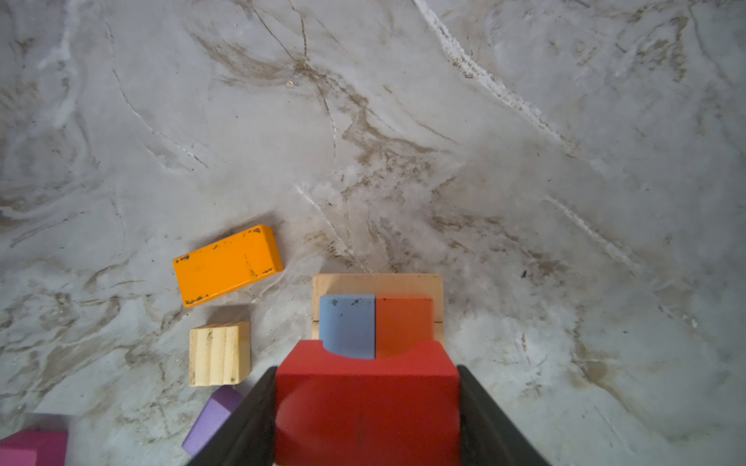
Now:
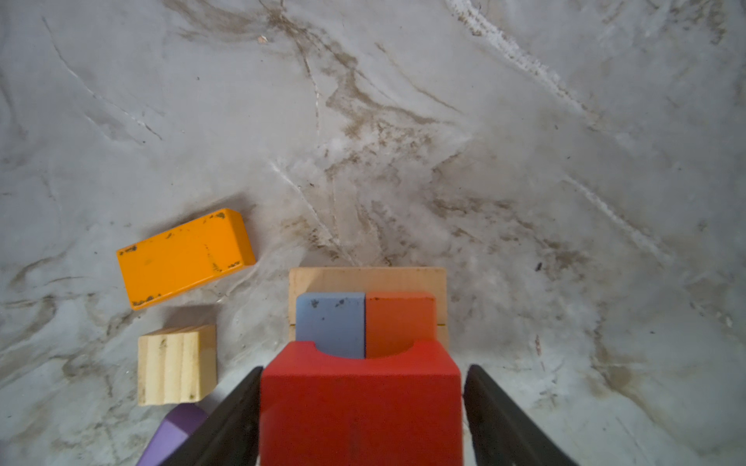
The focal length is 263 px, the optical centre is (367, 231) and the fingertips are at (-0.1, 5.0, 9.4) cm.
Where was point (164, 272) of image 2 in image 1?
[211, 276]
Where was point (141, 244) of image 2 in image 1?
[192, 254]
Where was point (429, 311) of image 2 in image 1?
[427, 310]
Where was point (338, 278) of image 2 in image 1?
[353, 282]
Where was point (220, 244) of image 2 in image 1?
[256, 253]
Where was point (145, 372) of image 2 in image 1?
[194, 359]
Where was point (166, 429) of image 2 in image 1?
[211, 406]
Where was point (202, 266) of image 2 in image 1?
[241, 272]
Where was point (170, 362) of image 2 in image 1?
[215, 351]
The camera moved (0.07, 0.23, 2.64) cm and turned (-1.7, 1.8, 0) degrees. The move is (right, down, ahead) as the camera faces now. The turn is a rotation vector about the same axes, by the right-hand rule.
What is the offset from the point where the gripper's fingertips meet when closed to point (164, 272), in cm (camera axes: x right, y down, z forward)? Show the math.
Same point in image 1: (211, 276)
Lens distortion: small
Without the rotation = (211, 276) rotated by (1.7, -1.8, 0) degrees = (200, 269)
Parallax in x = 200 - 164 = 36 px
Pixels from centre = 200 - 367 = -167 px
Depth = (focal length · move right - pixels from centre · move ahead) / parallax = (263 · 0.07 - (-167) · 2.64) / 36 = (18.41 - (-440.88)) / 36 = 459.29 / 36 = 12.8 cm
Right of the camera = (x - centre x) · depth / focal length = (164 - 367) · 12.8 / 263 = -9.9 cm
Down from the camera = (y - centre y) · depth / focal length = (272 - 231) · 12.8 / 263 = 2.0 cm
From the fingertips = (right, down, depth) - fingertips = (-9.9, 2.0, 12.8) - (-0.1, 5.0, 9.4) = (-9.8, -3.0, 3.4) cm
Between the fingers? no
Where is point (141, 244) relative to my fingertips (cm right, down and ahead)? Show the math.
Same point in image 1: (192, 254)
Lens distortion: small
Without the rotation = (192, 254) rotated by (1.7, -1.8, 0) degrees = (180, 247)
Parallax in x = 180 - 141 = 39 px
Pixels from centre = 180 - 367 = -187 px
Depth = (focal length · move right - pixels from centre · move ahead) / parallax = (263 · 0.07 - (-187) · 2.64) / 39 = (18.41 - (-493.68)) / 39 = 512.09 / 39 = 13.1 cm
Right of the camera = (x - centre x) · depth / focal length = (141 - 367) · 13.1 / 263 = -11.3 cm
Down from the camera = (y - centre y) · depth / focal length = (244 - 231) · 13.1 / 263 = 0.6 cm
From the fingertips = (right, down, depth) - fingertips = (-11.3, 0.6, 13.1) - (-0.1, 5.0, 9.4) = (-11.2, -4.4, 3.7) cm
Between the fingers? no
